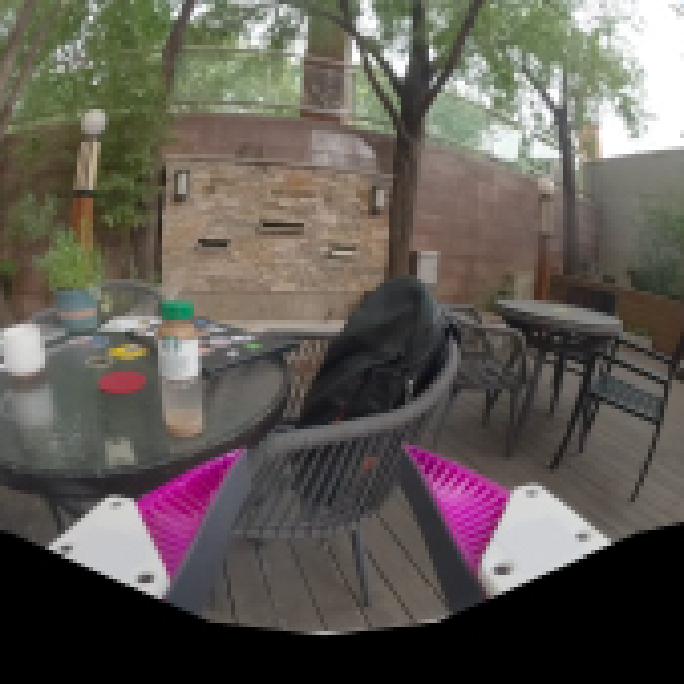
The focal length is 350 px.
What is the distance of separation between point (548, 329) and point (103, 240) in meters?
3.648

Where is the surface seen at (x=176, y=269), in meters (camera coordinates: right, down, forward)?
(-1.689, -0.724, 3.285)

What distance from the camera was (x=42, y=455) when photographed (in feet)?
0.901

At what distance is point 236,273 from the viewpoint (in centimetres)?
352.8

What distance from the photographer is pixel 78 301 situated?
714 mm

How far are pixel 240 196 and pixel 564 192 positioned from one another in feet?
17.042

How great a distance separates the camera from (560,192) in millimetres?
4925

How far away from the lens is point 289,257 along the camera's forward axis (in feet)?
12.120

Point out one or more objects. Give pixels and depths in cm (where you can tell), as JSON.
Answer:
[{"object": "glass table", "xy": [115, 398]}, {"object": "chair", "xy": [317, 471], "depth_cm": 55.3}, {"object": "brick wall", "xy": [277, 220], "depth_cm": 353.4}, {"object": "pale sky", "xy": [645, 22]}]

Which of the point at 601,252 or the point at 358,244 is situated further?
the point at 601,252

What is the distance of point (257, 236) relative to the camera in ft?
11.484

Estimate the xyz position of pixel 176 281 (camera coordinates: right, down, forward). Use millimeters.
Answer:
(-1697, -603, 3318)

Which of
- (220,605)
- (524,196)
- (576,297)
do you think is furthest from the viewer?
(524,196)

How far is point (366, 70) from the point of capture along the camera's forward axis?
3.062m

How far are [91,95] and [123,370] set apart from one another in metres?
3.253

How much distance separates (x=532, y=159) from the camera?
4.914m

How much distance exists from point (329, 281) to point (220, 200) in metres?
1.502

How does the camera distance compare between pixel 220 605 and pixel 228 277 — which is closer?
pixel 220 605
